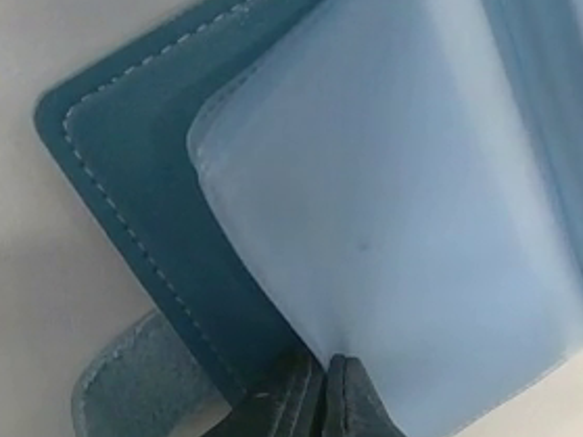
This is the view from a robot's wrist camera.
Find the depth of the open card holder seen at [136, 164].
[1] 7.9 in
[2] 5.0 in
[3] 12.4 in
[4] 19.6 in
2

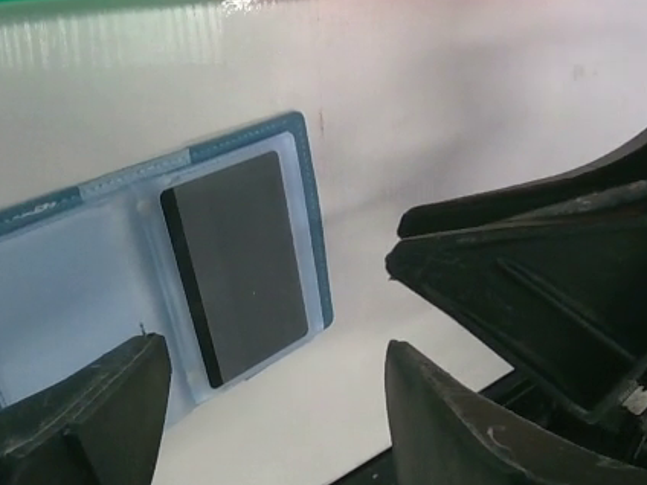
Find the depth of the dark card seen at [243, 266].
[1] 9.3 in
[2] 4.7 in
1

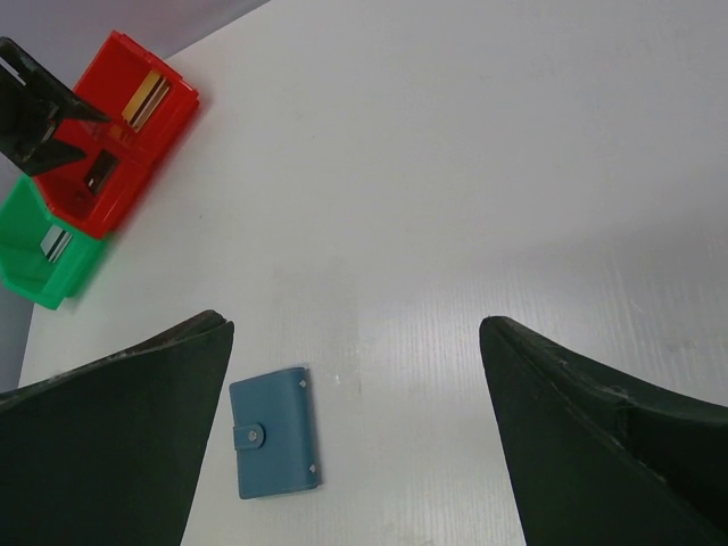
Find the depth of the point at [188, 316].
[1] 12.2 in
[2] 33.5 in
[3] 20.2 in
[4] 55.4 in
3

